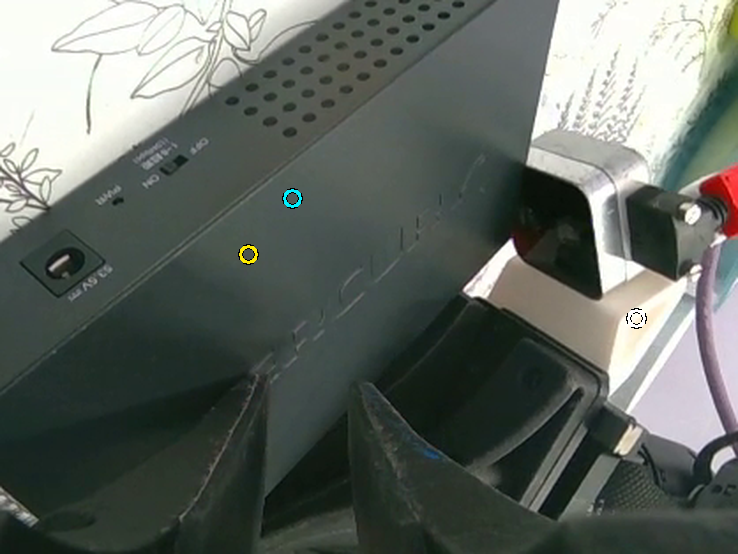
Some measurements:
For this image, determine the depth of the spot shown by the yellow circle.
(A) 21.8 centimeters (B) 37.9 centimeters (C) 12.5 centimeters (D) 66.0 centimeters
C
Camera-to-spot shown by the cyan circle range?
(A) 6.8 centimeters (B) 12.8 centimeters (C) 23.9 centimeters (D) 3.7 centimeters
B
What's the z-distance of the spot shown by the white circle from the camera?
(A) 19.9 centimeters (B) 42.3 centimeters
A
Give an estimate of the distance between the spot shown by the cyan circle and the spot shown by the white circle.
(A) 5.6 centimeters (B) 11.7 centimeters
B
